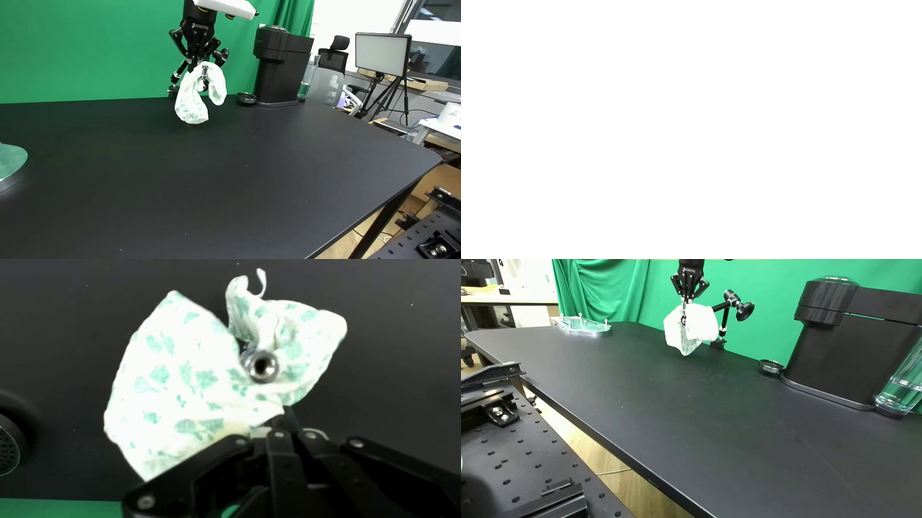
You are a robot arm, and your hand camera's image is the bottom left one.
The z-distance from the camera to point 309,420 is 372 millimetres.
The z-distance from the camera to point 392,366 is 342 millimetres.
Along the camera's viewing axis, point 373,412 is 371 millimetres out.
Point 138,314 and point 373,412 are 317 millimetres apart.
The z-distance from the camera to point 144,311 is 296 millimetres.
